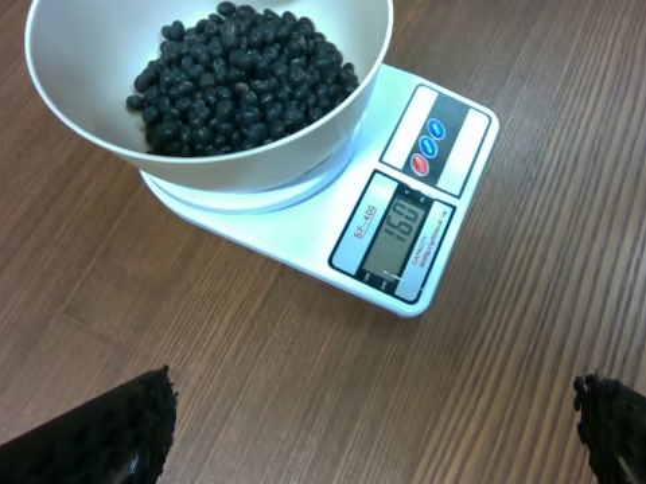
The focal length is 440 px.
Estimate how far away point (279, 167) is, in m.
0.198
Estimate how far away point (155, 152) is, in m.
0.238
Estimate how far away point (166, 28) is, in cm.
26.4
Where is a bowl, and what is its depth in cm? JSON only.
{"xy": [92, 38], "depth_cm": 23.0}
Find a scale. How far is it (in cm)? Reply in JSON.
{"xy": [361, 222], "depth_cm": 25.7}
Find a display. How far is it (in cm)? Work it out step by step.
Position in the image: (405, 215)
Opposite edges: (378, 276), (411, 202)
Size in the image = sqrt((411 - 378)^2 + (276 - 202)^2) = 81 px
Real size ≈ 5.0 cm
Distance from the camera = focal length * real size / size in the image = 440 * 5.0 / 81 = 27.2 cm
